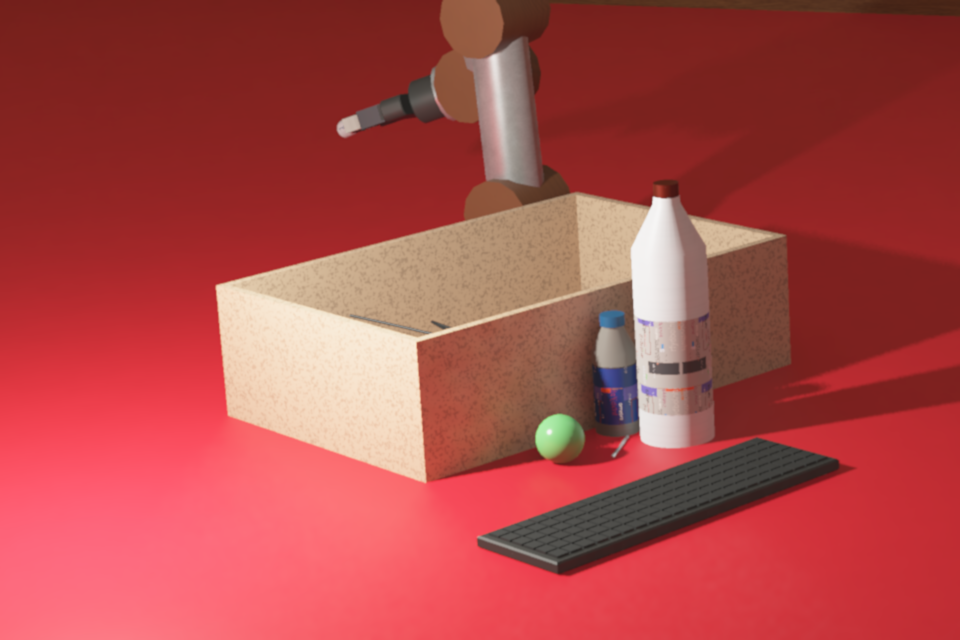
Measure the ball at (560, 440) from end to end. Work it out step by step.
Actual size ≈ 5.5 cm
Edge pixels: (560, 415), (560, 462)
Apparent size = 462 - 415 = 47 px
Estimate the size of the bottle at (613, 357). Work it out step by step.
Actual size ≈ 15.2 cm
Edge pixels: (611, 311), (618, 436)
Apparent size = √((618 - 611)² + (436 - 311)²) = 125 px
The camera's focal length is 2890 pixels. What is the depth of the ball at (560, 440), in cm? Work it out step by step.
Distance = focal length × actual size / apparent size = 2890 × 5.5 / 47 = 338.2 cm
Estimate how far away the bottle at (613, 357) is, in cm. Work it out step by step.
Distance = focal length × actual size / apparent size = 2890 × 15.2 / 125 = 351.4 cm
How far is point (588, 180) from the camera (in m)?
4.775
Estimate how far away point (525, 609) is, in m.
2.944
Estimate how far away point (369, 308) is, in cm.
374.9
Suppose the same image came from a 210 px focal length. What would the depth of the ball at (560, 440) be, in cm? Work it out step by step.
Distance = focal length × actual size / apparent size = 210 × 5.5 / 47 = 24.6 cm
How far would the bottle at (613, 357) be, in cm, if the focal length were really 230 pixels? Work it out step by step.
Distance = focal length × actual size / apparent size = 230 × 15.2 / 125 = 28.0 cm
